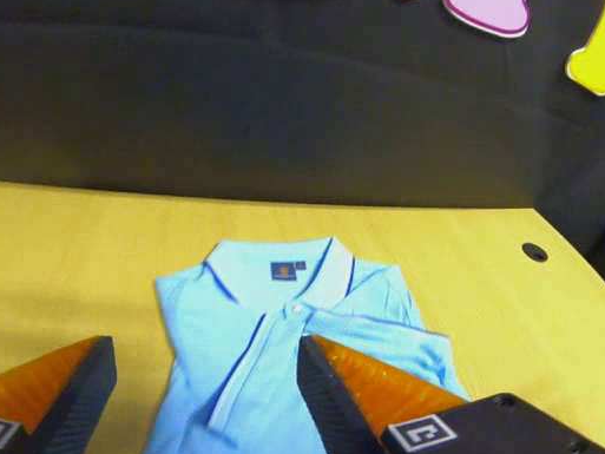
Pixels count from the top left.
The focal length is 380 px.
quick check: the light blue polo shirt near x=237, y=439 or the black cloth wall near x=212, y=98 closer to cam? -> The light blue polo shirt, it seems.
